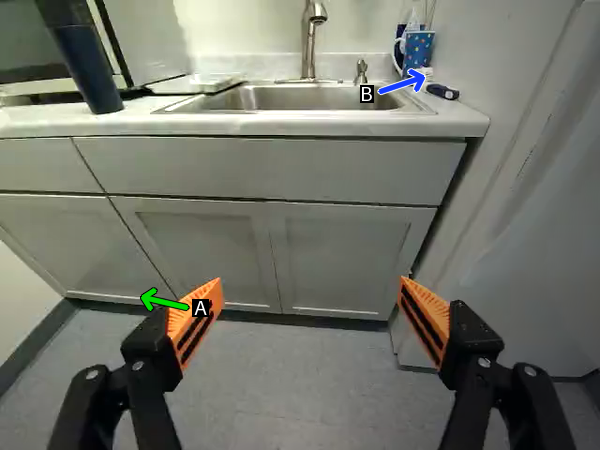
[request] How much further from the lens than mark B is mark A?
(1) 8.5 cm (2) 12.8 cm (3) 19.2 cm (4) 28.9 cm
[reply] 4
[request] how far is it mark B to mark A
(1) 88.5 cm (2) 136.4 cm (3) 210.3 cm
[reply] 2
